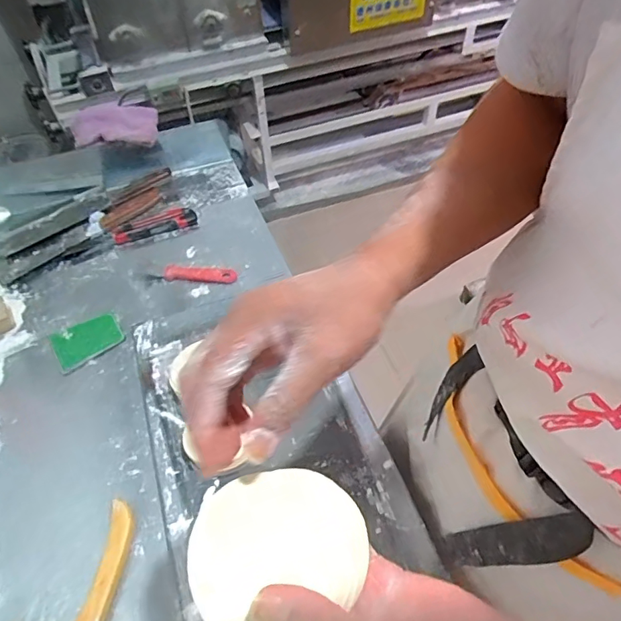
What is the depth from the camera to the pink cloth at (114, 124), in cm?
86.8
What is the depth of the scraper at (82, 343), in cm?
71.1
